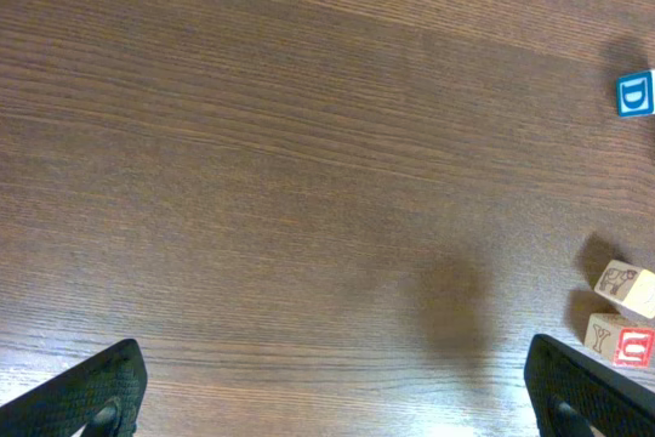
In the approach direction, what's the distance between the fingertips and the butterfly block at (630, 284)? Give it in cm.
17 cm
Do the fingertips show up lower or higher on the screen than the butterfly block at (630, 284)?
lower
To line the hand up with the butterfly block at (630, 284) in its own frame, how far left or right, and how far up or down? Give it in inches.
right 9 in / down 4 in
